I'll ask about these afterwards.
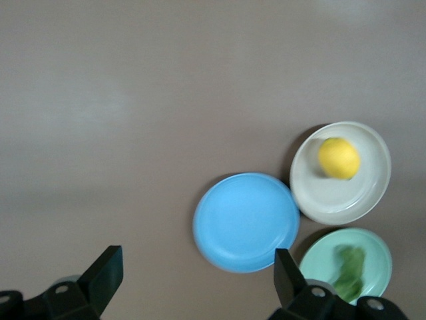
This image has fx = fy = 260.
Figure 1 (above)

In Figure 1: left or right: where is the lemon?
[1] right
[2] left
1
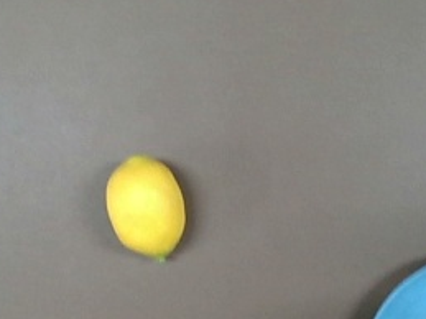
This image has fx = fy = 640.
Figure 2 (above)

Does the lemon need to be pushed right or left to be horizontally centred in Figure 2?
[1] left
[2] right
2
